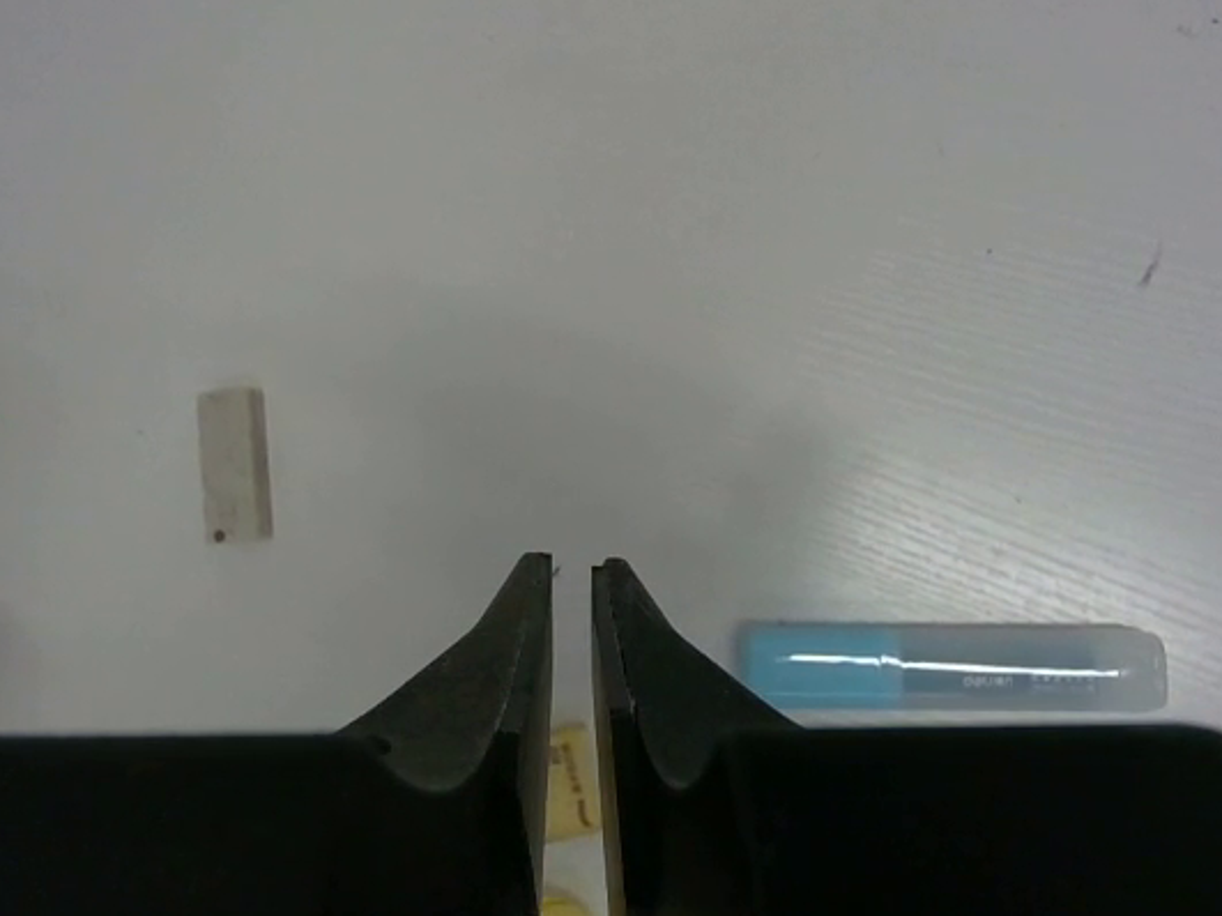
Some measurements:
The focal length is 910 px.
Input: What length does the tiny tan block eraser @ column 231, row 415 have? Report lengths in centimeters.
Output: 5.5 centimeters
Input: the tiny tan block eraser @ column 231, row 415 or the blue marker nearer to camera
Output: the blue marker
